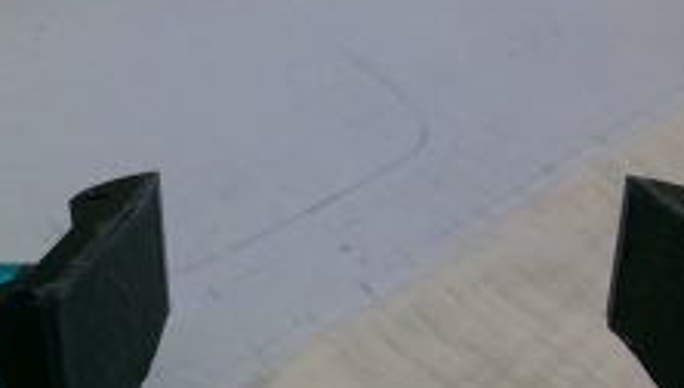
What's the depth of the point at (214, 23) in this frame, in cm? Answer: 29.5 centimetres.
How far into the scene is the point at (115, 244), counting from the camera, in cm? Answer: 8.1 centimetres.
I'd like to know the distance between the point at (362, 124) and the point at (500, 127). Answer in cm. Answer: 6.0 centimetres.
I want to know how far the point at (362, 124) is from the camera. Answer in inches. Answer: 10.2 inches.
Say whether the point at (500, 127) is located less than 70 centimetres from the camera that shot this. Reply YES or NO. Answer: YES.
